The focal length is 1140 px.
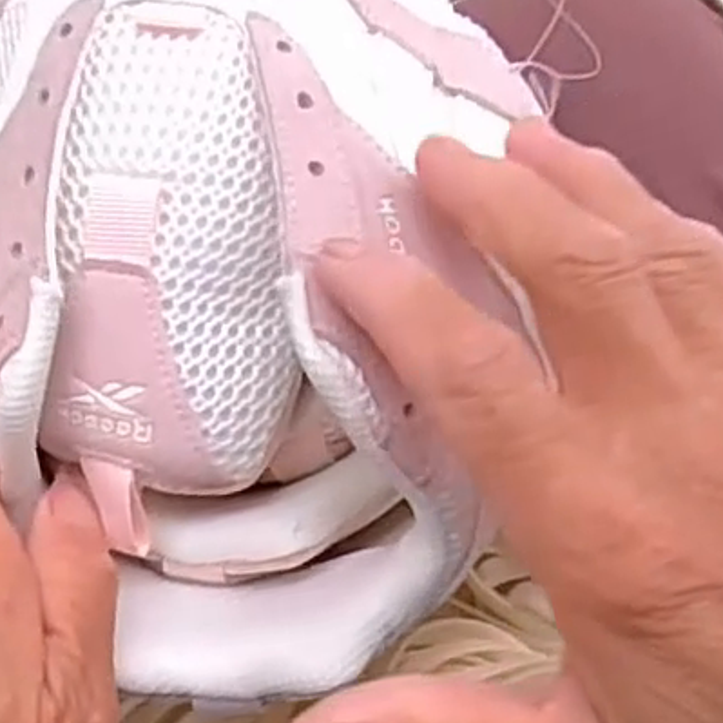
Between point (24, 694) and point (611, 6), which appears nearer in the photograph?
point (24, 694)

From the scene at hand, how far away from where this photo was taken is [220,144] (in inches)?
9.80

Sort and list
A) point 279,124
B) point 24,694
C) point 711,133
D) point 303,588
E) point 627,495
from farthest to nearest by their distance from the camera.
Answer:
point 711,133, point 303,588, point 279,124, point 24,694, point 627,495

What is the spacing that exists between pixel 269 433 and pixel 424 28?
11.1cm

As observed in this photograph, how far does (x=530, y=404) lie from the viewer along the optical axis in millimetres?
199

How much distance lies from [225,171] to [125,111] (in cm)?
2.6

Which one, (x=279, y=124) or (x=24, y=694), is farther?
(x=279, y=124)

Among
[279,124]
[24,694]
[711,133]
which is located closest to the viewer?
[24,694]

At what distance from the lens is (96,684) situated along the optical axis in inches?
9.13

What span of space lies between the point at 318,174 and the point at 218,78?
0.110 ft

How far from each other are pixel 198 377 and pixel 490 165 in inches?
3.05

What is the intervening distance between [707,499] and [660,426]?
0.01 meters

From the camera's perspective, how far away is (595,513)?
19.0cm

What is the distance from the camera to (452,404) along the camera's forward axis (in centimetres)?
20.3

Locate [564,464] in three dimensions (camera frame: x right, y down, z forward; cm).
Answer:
(3.3, 1.7, 19.4)

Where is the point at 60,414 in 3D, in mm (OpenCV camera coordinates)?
(-68, 12, 251)

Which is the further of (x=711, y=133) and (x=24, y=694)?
(x=711, y=133)

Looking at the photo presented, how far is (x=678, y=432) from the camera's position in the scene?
20.0 centimetres

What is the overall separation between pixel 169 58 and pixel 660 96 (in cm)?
12.8

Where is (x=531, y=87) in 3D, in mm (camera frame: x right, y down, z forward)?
(42, -68, 286)

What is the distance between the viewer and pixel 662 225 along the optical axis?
0.748 feet

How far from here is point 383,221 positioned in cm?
24.8

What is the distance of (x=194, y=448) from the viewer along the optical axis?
24.9 centimetres
